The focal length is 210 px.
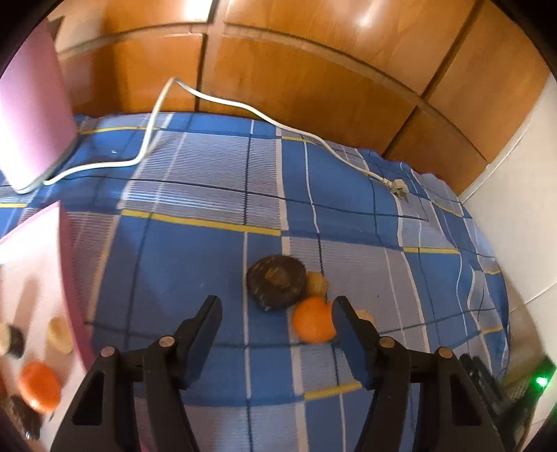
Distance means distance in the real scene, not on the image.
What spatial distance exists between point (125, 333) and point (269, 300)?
0.118 meters

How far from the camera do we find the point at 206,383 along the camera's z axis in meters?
0.126

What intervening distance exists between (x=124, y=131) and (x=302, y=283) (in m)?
0.318

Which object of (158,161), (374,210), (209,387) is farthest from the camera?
(374,210)

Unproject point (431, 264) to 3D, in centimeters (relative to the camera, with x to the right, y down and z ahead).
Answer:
(23.3, 3.3, 26.1)

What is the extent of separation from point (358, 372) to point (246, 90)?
14.52 inches

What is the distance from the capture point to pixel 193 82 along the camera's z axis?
0.249 metres

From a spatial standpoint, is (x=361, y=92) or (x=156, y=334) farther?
(x=361, y=92)

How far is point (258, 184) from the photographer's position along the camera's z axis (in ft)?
0.785

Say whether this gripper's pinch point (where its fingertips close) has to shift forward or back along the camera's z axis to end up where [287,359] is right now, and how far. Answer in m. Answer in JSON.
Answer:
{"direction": "forward", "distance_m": 0.023}

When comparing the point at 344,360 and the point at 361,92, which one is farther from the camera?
the point at 361,92

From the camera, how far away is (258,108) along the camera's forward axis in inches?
12.04

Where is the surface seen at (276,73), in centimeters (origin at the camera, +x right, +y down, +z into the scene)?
(0.0, -26.0, 25.4)

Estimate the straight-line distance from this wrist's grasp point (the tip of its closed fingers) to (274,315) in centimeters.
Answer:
4.8

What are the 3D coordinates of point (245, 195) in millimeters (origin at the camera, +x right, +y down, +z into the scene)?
(-33, -50, 225)

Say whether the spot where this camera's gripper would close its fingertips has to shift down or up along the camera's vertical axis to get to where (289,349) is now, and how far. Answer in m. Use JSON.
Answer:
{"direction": "down", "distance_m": 0.053}

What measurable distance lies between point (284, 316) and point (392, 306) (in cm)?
12.9

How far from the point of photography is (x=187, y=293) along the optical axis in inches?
6.18

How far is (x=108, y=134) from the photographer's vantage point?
0.212 m

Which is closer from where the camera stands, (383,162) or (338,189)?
(338,189)

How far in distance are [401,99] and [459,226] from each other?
31.8 centimetres

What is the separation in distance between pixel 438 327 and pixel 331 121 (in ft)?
1.222

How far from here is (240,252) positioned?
19.1cm

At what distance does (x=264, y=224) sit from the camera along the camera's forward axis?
0.702 feet

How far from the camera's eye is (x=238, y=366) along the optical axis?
140 mm

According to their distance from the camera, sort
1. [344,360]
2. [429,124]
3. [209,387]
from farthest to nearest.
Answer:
[429,124] > [344,360] > [209,387]

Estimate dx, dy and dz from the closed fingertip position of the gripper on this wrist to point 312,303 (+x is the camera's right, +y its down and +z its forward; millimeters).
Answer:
(27, 10, 23)
